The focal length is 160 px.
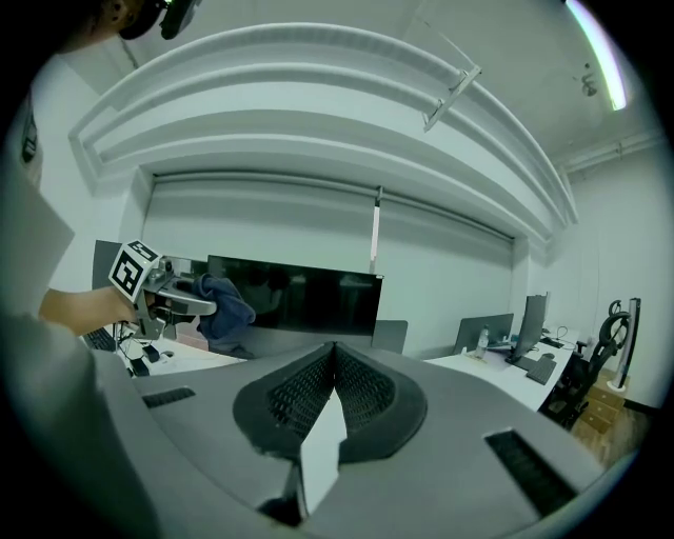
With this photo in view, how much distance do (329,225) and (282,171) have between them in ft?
1.534

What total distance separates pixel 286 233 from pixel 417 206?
0.940 metres

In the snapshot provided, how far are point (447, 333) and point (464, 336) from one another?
328 mm

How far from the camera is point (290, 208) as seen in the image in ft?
3.112

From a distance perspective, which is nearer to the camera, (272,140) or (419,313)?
(272,140)

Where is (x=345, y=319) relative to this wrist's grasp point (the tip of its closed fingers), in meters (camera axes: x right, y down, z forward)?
(0.045, 0.132, 0.439)

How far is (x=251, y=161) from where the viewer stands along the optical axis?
79.2cm

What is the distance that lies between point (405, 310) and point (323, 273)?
797 mm

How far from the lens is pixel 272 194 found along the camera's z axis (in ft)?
3.061

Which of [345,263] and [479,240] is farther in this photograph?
[479,240]

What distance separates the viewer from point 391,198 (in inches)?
40.10

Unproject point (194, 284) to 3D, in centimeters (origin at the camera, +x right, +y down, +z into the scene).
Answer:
(-24.9, 3.1, 22.7)

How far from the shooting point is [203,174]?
82.3 centimetres

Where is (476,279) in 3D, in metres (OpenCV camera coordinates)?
(1.274, 0.110, 1.156)

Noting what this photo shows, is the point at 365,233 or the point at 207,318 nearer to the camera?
the point at 207,318

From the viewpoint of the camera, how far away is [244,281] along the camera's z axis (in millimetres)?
493

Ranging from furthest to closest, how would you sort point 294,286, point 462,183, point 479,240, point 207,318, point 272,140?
point 479,240 > point 462,183 > point 272,140 > point 294,286 > point 207,318

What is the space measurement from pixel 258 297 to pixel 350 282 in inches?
12.41

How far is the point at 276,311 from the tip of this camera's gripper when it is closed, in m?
0.455

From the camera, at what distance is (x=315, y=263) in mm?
965

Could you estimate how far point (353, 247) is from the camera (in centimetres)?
100.0

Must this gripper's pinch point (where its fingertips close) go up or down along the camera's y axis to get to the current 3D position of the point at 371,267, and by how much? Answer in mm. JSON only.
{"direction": "up", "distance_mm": 49}

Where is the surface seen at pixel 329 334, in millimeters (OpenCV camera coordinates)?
(-21, 237, 537)

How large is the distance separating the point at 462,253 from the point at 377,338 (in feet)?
3.532

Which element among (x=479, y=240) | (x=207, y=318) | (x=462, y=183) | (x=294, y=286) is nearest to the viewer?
(x=207, y=318)

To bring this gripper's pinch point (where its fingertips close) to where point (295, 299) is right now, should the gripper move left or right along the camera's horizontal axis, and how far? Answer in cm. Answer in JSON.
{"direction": "left", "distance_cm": 12.5}

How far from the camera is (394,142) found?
0.790 meters
